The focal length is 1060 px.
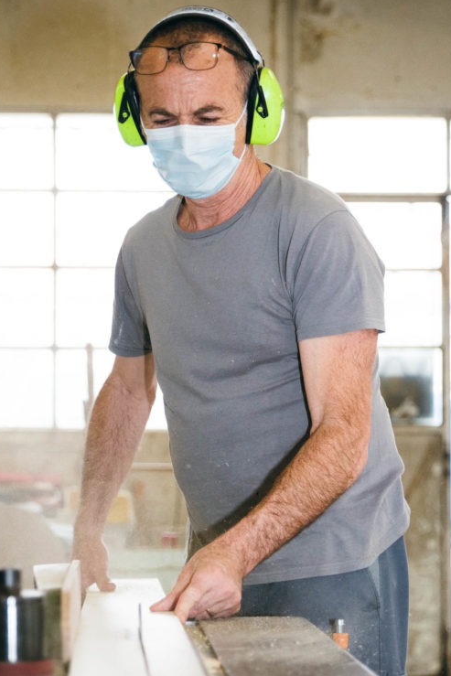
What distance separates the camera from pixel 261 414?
1.65 metres

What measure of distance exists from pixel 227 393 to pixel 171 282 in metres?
0.22

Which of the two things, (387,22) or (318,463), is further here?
(387,22)

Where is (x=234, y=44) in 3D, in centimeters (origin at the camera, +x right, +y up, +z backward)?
(1, 47, -167)

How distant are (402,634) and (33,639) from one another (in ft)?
2.77

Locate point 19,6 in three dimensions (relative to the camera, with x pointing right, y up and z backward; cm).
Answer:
(-93, 149, -470)

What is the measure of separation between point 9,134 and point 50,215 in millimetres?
413

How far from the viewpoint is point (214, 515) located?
1.73m

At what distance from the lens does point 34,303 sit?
4766mm

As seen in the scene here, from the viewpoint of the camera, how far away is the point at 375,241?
4.77 metres

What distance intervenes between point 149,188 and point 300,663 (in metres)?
3.93

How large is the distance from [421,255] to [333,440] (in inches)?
135

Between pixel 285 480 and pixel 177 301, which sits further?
pixel 177 301

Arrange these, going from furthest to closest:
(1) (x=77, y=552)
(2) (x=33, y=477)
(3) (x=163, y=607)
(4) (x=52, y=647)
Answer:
(2) (x=33, y=477), (1) (x=77, y=552), (3) (x=163, y=607), (4) (x=52, y=647)

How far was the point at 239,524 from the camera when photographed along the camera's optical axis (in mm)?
1392

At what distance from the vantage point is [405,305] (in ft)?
15.7

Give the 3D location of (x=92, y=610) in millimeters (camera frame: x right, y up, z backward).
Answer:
(-164, -337, -1321)

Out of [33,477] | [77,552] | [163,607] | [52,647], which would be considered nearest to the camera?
[52,647]

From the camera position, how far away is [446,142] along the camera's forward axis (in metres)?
4.83

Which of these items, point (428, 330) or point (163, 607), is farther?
point (428, 330)

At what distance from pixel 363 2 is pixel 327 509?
3697 mm

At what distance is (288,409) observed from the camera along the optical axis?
1638 mm

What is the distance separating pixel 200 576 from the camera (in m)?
1.29
